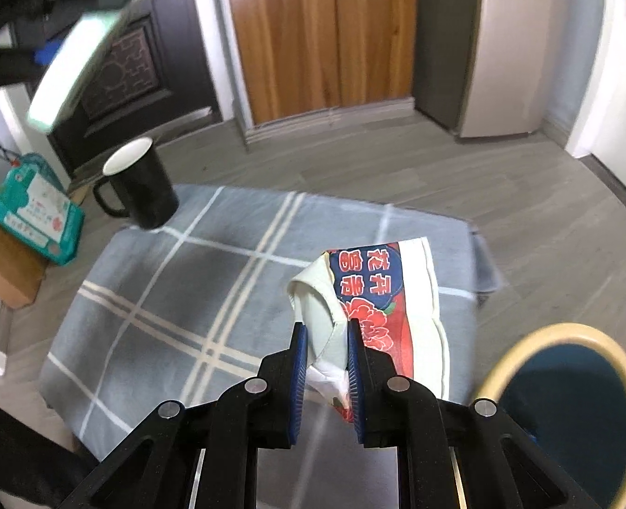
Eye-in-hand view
(1) Judging from the image, how far is the spot at (423, 301) from the spot at (412, 361) in centimeters? Return JSON.
Solution: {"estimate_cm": 3.4}
(2) Judging from the image, how far is the spot at (162, 392) from the spot at (388, 419) in centimeters? Return JSON.
Solution: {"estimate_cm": 25.7}
(3) Judging from the image, how far is the spot at (531, 89) from the spot at (216, 370) in centimeters? Return JSON.
Solution: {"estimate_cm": 128.3}
(4) what depth is the spot at (309, 487) at
I need it in centimeters. Return JSON.
Solution: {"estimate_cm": 17.2}
(5) Is the spot at (388, 419) nearer to the point the photo was taken from than the spot at (423, 301)? Return JSON.
Solution: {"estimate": true}
(6) i need the depth for the spot at (162, 392)
I need it in centimeters. Return JSON.
Solution: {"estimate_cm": 23.2}
